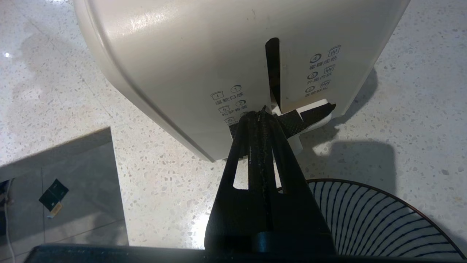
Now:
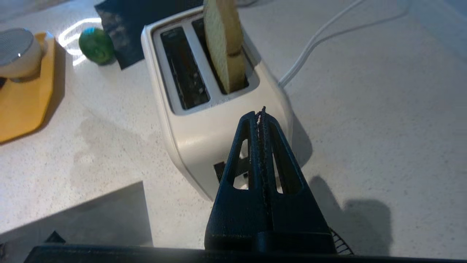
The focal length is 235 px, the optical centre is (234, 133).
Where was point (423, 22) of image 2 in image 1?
out of view
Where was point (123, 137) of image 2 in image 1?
[81, 62]
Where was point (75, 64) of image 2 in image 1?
out of view
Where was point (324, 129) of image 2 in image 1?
[398, 48]
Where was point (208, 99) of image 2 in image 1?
out of view
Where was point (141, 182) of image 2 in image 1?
[107, 128]
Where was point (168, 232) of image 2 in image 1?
[147, 203]
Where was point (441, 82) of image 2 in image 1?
out of view
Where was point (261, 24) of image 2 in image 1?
out of view
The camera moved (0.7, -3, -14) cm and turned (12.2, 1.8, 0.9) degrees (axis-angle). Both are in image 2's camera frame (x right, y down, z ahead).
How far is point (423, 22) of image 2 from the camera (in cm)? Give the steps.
Same point in image 1: out of view, so can't triangulate
Depth by eye ≈ 45.9 cm
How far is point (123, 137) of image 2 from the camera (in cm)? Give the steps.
Same point in image 1: (81, 62)
Lens distortion: small
Without the rotation = (81, 62) rotated by (-12.2, -1.8, -0.9) degrees = (76, 116)
Disparity in x = 76 − 123 = -47 px
Pixels from centre = 76 − 234 = -158 px
Depth = (focal length × move right − pixels from centre × move ahead) ÷ disparity = (235 × 0.7 − (-158) × (-14)) ÷ (-47) = (164.5 − 2212) ÷ (-47) = -2047.5 ÷ (-47) = 43.6 cm
